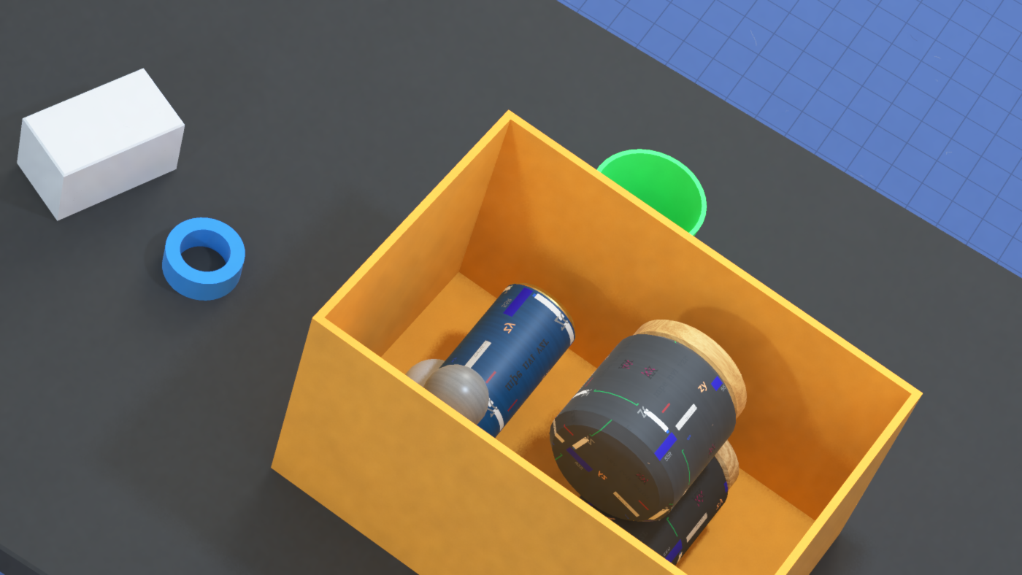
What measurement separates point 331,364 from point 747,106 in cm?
124.5

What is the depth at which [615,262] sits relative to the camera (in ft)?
6.280

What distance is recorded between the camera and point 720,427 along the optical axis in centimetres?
183.4

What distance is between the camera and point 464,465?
1.782 m

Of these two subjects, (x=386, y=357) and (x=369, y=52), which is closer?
(x=386, y=357)

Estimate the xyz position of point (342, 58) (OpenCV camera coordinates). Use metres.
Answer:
(-0.113, -0.153, 2.098)

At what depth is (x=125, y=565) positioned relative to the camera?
185.6cm

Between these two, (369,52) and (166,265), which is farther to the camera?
(369,52)

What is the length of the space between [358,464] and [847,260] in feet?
1.357

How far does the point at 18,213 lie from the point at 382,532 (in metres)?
0.318

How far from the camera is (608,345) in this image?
197.5cm

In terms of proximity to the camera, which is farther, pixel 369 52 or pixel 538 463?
pixel 369 52

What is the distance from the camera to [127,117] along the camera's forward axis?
197.3cm

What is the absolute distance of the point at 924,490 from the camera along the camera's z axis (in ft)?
6.564

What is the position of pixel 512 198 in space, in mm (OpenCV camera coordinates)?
(1, -55, 1932)

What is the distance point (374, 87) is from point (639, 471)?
40.9cm

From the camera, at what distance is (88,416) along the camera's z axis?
6.258 feet
